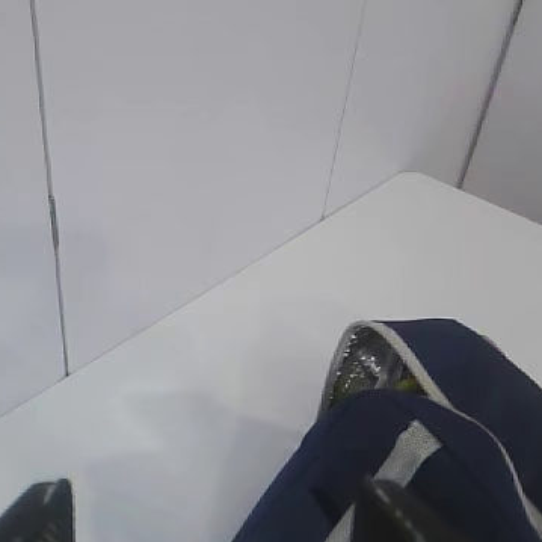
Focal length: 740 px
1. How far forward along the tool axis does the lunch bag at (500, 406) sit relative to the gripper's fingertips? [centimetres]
27.8 cm.
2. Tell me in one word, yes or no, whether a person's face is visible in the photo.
No
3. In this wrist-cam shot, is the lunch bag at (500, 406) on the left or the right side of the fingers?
Right.
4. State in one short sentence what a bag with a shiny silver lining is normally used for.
It is normally used to carry food or drinks and keep them cool or warm.
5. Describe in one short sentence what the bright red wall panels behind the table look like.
The panels are not red; they are plain white or pale grey with thin dark seams.
